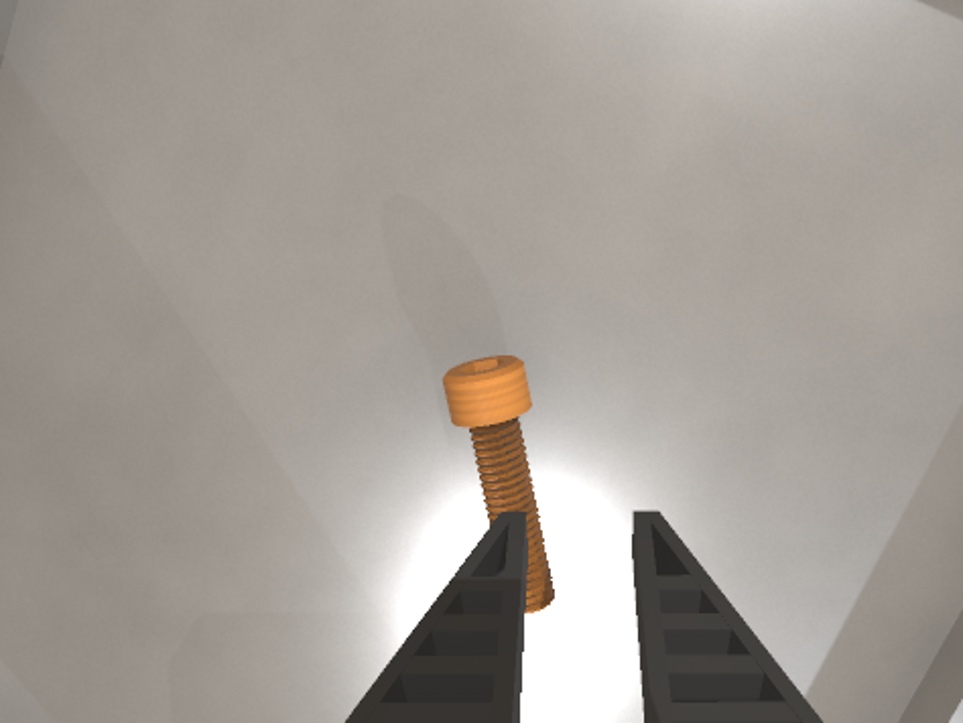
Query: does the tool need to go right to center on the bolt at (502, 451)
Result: no
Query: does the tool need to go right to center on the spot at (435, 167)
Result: no
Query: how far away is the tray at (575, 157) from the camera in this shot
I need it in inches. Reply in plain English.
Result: Roughly 7.1 inches.
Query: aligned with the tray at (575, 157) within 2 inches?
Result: yes
